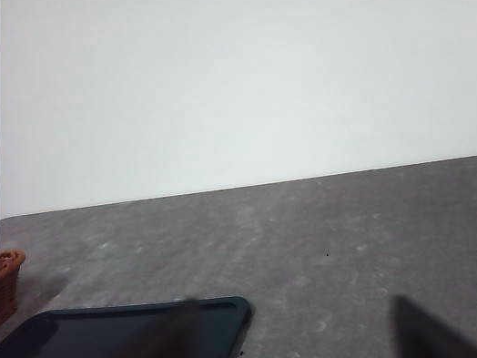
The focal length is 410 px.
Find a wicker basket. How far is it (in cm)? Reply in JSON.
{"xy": [8, 261], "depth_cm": 49.6}
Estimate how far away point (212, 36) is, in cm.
68.8
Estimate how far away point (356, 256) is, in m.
0.471
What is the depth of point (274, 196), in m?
0.710
